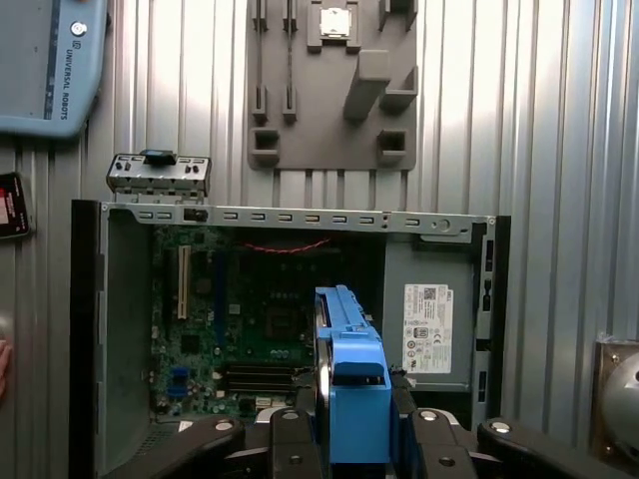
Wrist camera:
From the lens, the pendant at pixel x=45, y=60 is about 0.45 meters away.
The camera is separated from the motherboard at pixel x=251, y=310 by 0.47 meters.
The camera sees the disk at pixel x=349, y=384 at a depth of 0.14 meters.
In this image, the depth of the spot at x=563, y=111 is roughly 0.50 meters.
